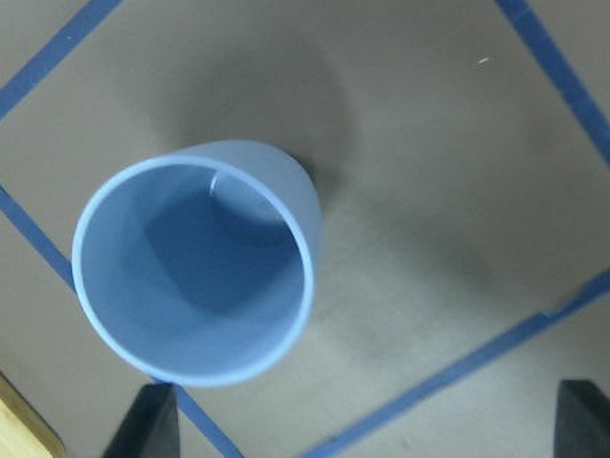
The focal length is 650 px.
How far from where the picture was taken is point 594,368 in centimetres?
30.8

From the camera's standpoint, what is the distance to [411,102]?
28.2 cm

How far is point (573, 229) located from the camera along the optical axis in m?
0.290

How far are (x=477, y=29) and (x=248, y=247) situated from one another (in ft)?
0.461

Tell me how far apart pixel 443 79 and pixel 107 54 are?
14.9 cm

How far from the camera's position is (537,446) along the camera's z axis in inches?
12.77

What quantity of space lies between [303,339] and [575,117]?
16.3cm

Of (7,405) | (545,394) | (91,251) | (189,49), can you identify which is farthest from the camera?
(7,405)

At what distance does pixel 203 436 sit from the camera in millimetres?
348

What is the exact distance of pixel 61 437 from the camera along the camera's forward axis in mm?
360

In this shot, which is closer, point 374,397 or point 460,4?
point 460,4

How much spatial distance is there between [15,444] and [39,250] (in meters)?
0.112

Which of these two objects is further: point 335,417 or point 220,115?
point 335,417

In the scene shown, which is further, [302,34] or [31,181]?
[31,181]

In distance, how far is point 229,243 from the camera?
1.004 feet

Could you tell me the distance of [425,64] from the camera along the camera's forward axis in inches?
10.90

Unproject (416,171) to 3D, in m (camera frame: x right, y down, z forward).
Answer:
(0.050, -0.026, 0.291)

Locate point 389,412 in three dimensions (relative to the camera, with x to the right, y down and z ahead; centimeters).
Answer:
(4.3, 9.4, 33.0)

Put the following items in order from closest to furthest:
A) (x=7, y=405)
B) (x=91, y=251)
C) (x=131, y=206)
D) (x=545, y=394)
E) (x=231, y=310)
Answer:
1. (x=91, y=251)
2. (x=131, y=206)
3. (x=231, y=310)
4. (x=545, y=394)
5. (x=7, y=405)

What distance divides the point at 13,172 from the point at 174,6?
11.4 cm

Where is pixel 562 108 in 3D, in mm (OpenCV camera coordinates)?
(109, -51, 275)

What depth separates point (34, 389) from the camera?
1.157 ft

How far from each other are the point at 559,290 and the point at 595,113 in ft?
0.270
